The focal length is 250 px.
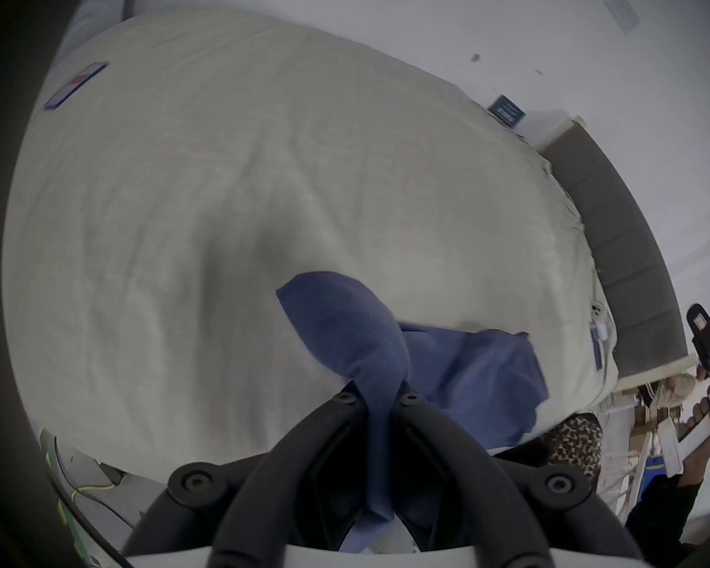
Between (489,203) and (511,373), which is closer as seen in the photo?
(511,373)

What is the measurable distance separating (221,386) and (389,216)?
0.938 feet

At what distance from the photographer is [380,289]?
11.39 inches

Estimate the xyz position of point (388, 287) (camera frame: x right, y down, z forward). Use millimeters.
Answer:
(40, 5, 295)

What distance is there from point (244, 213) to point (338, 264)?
0.396 feet

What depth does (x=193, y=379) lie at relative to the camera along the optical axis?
0.183 m

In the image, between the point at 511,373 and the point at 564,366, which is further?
the point at 564,366

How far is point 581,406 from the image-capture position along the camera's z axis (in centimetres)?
39.9

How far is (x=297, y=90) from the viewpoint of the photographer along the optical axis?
356mm

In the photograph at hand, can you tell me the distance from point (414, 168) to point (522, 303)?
0.323 m

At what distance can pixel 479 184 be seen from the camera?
0.471 meters

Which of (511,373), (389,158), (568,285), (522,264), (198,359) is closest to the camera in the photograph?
(198,359)

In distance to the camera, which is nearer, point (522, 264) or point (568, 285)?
point (522, 264)

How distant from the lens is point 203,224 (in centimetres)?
22.9

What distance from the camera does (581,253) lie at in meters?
0.599

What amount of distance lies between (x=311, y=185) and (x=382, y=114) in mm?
274

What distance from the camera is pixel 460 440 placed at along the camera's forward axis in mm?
62

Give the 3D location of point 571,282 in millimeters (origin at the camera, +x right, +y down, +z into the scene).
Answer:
(608, 2, 521)

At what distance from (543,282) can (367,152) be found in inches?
18.38

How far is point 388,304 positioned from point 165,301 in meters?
0.238

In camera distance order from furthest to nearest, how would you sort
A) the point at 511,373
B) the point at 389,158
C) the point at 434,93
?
the point at 434,93 > the point at 389,158 > the point at 511,373

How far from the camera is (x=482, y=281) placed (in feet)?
1.212

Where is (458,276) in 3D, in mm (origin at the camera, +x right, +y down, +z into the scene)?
(154, -11, 350)
